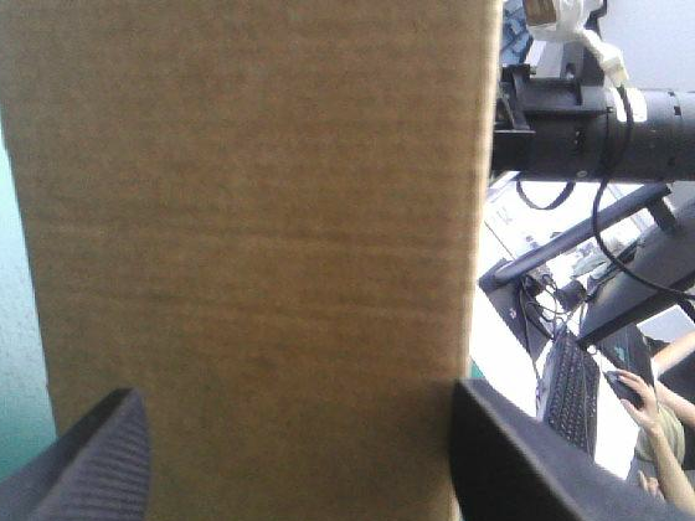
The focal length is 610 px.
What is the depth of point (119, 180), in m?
0.12
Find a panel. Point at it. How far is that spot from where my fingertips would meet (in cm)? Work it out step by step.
Where the fingertips would meet: pixel (300, 428), depth ≈ 12.0 cm
Panel: pixel (250, 248), depth ≈ 11.5 cm
Forward = object depth − fingertip depth = 11.5 − 12.0 = -0.5 cm
Right of the fingertips ≈ -1.0 cm
Down from the fingertips ≈ -3.5 cm
Total distance = √(forward² + right² + down²) = √((-0.5)² + (-1.0)² + (-3.5)²) = 3.7 cm
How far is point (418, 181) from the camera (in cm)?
10.4
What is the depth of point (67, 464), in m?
0.09
